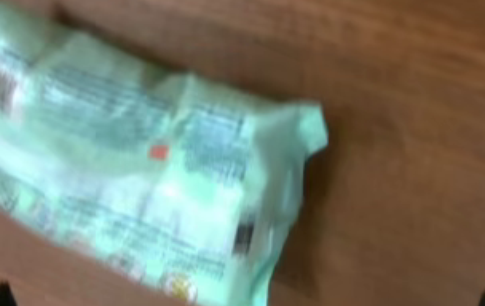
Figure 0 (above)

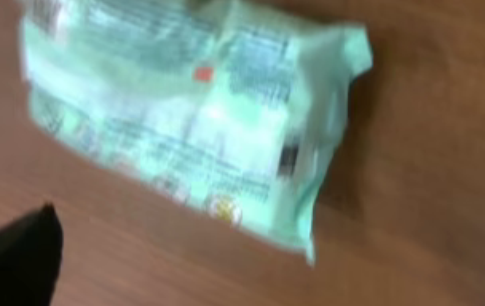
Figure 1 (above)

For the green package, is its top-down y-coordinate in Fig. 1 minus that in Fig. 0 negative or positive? negative
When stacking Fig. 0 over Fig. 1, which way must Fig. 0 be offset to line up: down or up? up
